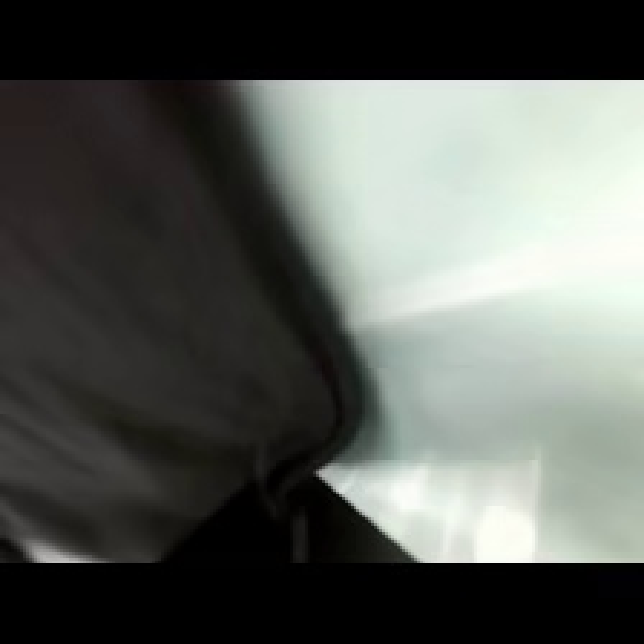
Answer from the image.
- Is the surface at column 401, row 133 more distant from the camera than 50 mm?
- Yes.
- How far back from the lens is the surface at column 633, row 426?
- 119 mm.
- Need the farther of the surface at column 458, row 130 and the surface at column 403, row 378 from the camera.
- The surface at column 403, row 378.
